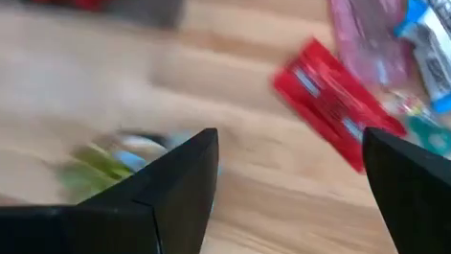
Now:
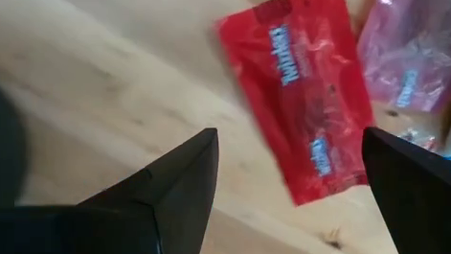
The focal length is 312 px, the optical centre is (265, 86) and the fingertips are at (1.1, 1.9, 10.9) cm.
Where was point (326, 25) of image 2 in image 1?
[320, 60]
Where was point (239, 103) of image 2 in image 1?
[297, 118]
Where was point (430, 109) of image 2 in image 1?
[406, 78]
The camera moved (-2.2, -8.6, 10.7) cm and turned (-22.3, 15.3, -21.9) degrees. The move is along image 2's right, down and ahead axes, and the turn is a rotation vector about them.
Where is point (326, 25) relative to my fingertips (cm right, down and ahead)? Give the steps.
In image 1: (320, 60)
Lens distortion: small
Corrected for the turn = (320, 60) rotated by (22.3, -15.3, 21.9) degrees = (269, -60)
Shift in y = -60 - 25 = -85 px
Pixels from centre = -60 - 86 = -146 px
Depth = (focal length · move down - pixels from centre · move ahead) / shift = (312 · (-8.6) - (-146) · 10.7) / (-85) = (-2683.2 - (-1562.2)) / (-85) = -1121 / (-85) = 13.2 cm
Right of the camera = (x - centre x) · depth / focal length = (326 - 265) · 13.2 / 312 = 2.6 cm
Down from the camera = (y - centre y) · depth / focal length = (25 - 86) · 13.2 / 312 = -2.6 cm
Offset = (right, down, depth) - fingertips = (2.6, -2.6, 13.2) - (1.1, 1.9, 10.9) = (1.5, -4.5, 2.3) cm
Between the fingers? no
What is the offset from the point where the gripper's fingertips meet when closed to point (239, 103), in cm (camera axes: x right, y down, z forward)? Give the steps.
In image 1: (297, 118)
Lens distortion: small
Corrected for the turn = (297, 118) rotated by (22.3, -15.3, 21.9) degrees = (223, -10)
Shift in y = -10 - 103 = -113 px
Pixels from centre = -10 - 86 = -96 px
Depth = (focal length · move down - pixels from centre · move ahead) / shift = (312 · (-8.6) - (-96) · 10.7) / (-113) = (-2683.2 - (-1027.2)) / (-113) = -1656 / (-113) = 14.7 cm
Right of the camera = (x - centre x) · depth / focal length = (239 - 265) · 14.7 / 312 = -1.2 cm
Down from the camera = (y - centre y) · depth / focal length = (103 - 86) · 14.7 / 312 = 0.8 cm
Offset = (right, down, depth) - fingertips = (-1.2, 0.8, 14.7) - (1.1, 1.9, 10.9) = (-2.3, -1.1, 3.8) cm
Between the fingers? no
